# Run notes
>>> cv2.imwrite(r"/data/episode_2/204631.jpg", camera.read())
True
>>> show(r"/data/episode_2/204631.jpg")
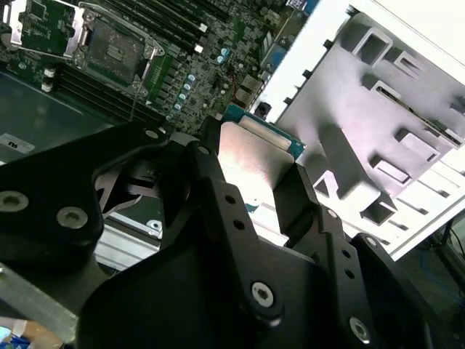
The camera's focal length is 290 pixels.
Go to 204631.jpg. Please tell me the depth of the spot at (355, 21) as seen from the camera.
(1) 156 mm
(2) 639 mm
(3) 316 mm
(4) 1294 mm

3

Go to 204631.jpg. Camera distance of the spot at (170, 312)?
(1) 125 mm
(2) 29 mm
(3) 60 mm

3

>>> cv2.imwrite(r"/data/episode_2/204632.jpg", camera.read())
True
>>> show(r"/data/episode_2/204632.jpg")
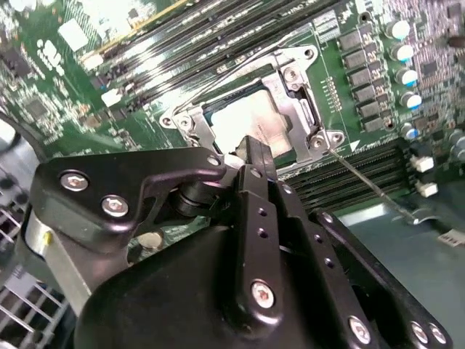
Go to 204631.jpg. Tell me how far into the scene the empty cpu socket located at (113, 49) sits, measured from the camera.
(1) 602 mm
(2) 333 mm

2

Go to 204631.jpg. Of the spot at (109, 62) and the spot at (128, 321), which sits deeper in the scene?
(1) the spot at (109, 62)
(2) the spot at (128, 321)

1

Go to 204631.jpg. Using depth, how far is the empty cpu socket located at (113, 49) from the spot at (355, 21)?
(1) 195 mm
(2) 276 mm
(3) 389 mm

2

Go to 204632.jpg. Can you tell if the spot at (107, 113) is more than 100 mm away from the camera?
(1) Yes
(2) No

1

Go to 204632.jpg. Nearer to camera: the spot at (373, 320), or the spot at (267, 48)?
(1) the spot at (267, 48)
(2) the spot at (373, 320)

2

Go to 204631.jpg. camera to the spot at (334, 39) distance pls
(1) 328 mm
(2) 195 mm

1

